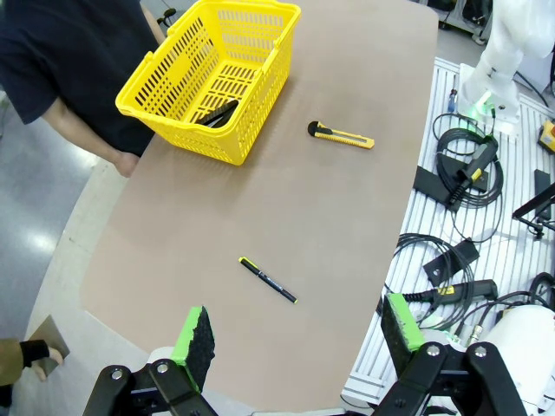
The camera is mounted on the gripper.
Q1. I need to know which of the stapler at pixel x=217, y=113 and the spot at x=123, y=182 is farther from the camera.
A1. The spot at x=123, y=182

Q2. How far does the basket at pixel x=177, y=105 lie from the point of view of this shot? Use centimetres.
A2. 66.3 centimetres

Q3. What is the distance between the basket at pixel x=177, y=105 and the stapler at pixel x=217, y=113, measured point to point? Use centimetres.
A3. 9.9 centimetres

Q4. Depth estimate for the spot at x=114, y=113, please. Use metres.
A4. 0.745 metres

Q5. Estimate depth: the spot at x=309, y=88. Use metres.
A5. 0.704 metres

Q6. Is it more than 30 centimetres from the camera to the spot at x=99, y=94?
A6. Yes

